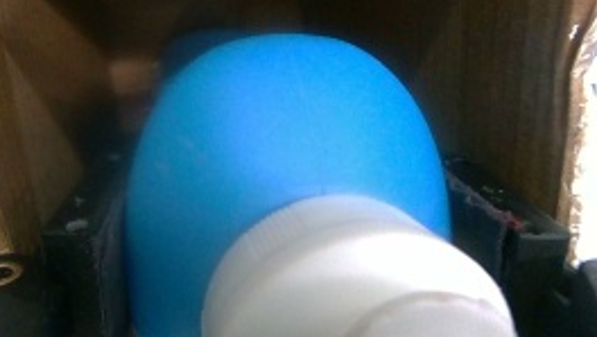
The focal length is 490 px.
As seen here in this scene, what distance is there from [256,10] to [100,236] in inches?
6.91

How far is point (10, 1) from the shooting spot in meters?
0.09

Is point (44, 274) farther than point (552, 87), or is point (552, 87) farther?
point (552, 87)

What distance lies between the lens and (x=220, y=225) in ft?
0.22

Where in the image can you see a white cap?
(358, 317)

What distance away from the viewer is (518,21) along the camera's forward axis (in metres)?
0.09

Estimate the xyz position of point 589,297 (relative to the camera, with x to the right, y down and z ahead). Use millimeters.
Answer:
(38, 17, 71)

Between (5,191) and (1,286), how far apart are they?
1.3 centimetres

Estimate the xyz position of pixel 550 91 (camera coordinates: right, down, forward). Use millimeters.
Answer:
(41, -13, 87)

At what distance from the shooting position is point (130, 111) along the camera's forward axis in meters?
0.22

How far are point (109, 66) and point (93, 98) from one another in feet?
0.18

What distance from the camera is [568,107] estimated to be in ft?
0.28

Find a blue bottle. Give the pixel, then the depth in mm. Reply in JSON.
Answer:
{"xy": [286, 173], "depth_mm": 68}

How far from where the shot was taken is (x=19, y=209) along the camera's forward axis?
0.07m

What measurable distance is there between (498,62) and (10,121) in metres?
0.09

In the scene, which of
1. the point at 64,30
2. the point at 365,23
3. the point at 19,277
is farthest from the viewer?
the point at 365,23

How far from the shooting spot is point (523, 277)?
7.5 centimetres

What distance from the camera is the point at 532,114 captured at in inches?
3.60

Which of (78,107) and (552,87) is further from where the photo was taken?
(78,107)
